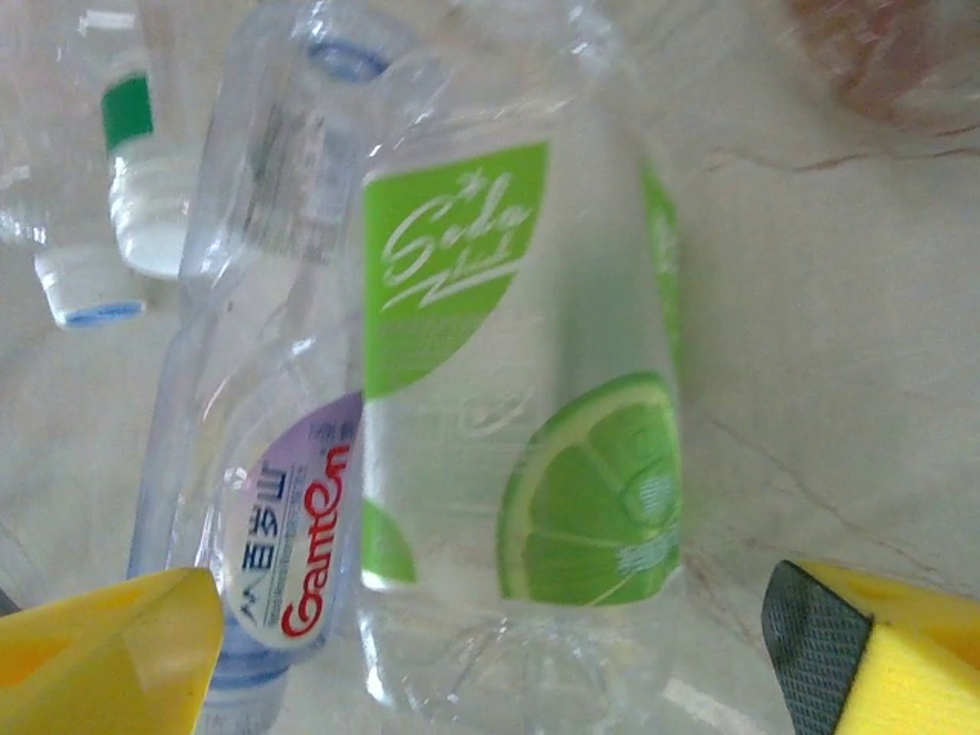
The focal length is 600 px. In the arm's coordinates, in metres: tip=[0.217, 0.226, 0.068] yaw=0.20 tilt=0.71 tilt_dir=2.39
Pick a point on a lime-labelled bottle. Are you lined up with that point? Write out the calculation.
Lime-labelled bottle: at (521, 414)
Going straight down, the gripper lands at: (494, 595)
Gap right in the picture ≈ 0.006 m
Gap up in the picture ≈ 0.027 m
Picture right, in the arm's axes = (cos(yaw), sin(yaw)) = (cos(0.20), sin(0.20)) = (0.980, 0.199)
Picture up, in the arm's axes = (-sin(yaw), cos(yaw)) = (-0.199, 0.980)
Move = gap right · picture right + gap up · picture up = 0.006 · (0.980, 0.199) + 0.027 · (-0.199, 0.980) = (0.001, 0.028) m
Target = tip + move = (0.217, 0.226) + (0.001, 0.028) = (0.218, 0.254) m
Distance to move = √(0.001² + 0.028²) = 0.028 m
Lined up (within 0.02 m)? 0.028 ≥ 0.02, so no
